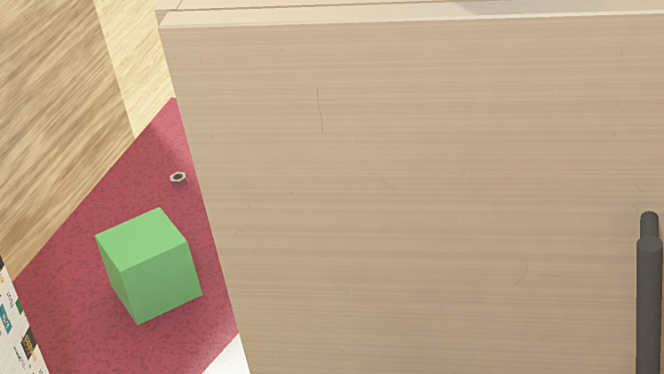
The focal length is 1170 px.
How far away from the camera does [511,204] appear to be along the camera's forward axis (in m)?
0.528

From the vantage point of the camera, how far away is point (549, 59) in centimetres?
47.9

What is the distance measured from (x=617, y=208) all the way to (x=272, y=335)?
19.6cm

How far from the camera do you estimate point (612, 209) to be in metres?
0.518

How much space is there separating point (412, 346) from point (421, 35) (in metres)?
0.182

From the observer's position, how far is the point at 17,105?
0.997 m

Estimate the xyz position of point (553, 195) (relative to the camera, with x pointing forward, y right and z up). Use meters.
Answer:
(0.520, 0.099, -0.004)

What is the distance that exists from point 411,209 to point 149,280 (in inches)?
13.42

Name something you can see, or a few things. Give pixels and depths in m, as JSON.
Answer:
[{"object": "cube", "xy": [149, 265], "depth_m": 0.827}, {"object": "nut", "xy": [178, 179], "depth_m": 0.979}]

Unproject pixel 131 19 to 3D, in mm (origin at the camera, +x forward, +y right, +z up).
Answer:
(2771, -473, 396)

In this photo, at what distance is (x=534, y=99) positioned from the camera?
492 mm

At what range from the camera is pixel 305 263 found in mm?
576

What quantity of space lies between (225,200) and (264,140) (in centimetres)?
4.3

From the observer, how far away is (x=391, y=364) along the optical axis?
60.7 cm

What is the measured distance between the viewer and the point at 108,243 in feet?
2.771
